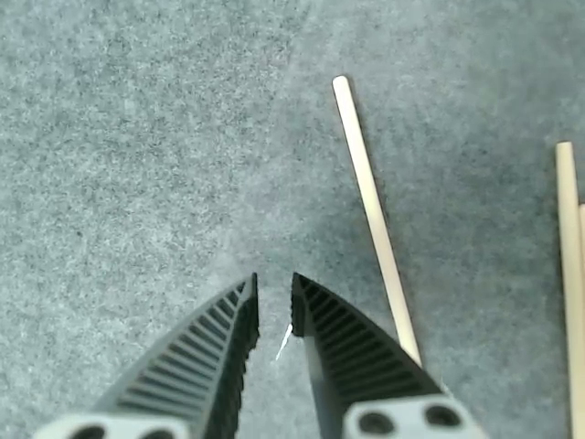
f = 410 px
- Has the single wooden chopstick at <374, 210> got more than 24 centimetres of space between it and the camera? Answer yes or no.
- no
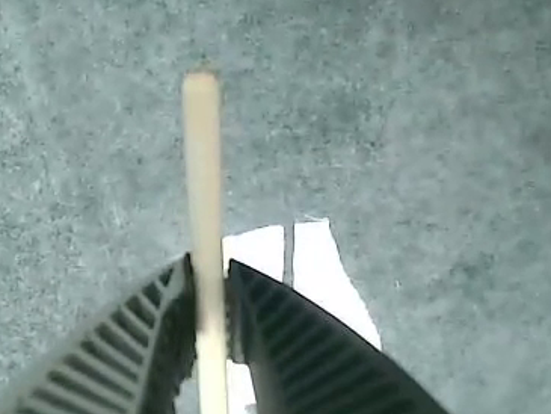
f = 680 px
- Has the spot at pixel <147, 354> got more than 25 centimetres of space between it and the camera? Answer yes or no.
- no
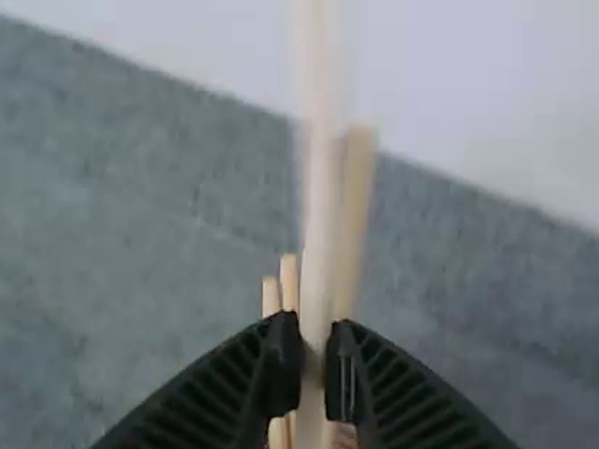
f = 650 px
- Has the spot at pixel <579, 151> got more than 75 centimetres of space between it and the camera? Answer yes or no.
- no
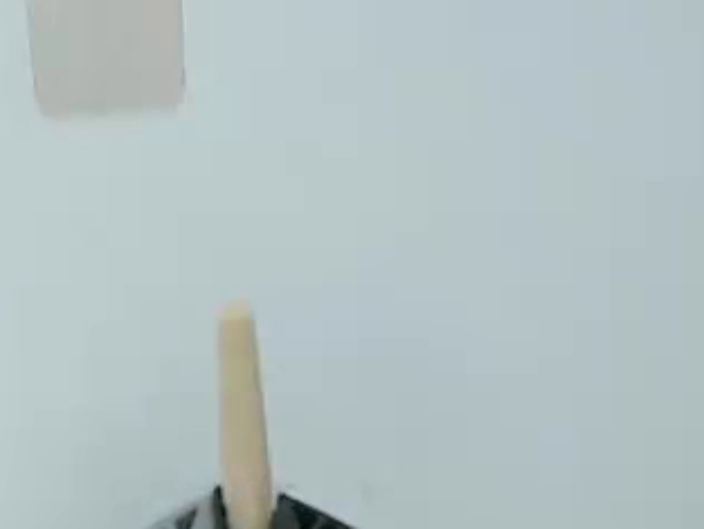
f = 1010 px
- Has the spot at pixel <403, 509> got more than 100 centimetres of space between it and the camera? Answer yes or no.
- no
